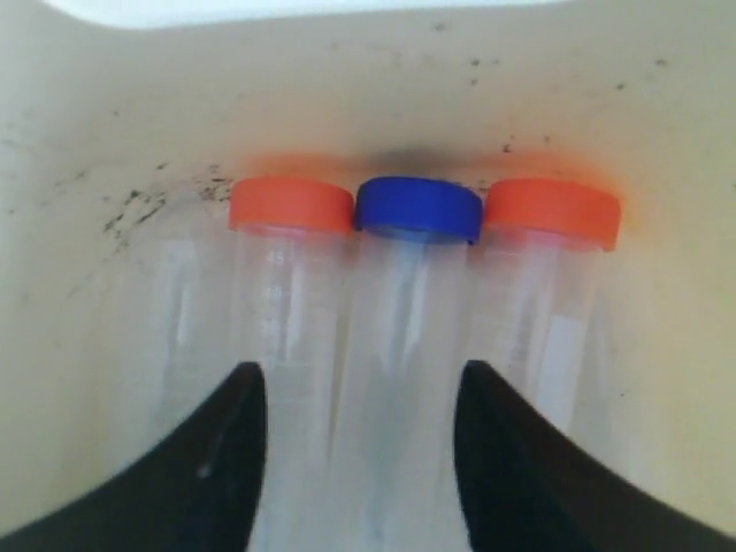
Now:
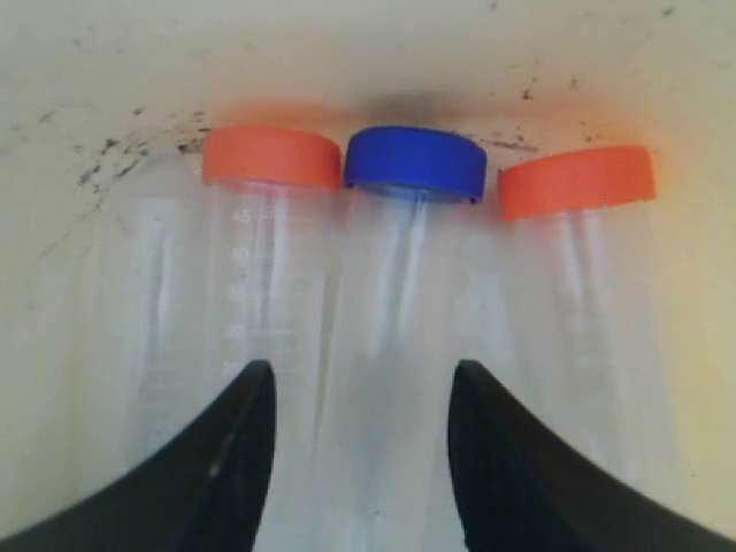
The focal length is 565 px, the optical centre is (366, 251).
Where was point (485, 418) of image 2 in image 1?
on the gripper
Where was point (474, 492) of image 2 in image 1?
on the gripper
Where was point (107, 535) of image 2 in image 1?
on the gripper
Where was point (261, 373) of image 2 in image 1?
on the gripper
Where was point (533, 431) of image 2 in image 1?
on the gripper
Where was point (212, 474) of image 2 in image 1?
on the gripper
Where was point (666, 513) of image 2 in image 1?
on the gripper
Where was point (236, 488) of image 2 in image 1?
on the gripper
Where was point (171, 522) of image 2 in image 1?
on the gripper
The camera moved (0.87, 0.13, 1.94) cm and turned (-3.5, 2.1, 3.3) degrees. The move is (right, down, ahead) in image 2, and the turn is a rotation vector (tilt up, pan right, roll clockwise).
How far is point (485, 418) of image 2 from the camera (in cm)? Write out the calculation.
Same point in image 1: it moves with the camera, so can't triangulate
Depth by eye ≈ 9.3 cm
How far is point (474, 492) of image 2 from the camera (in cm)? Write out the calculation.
Same point in image 1: it moves with the camera, so can't triangulate
Depth by eye ≈ 9.9 cm
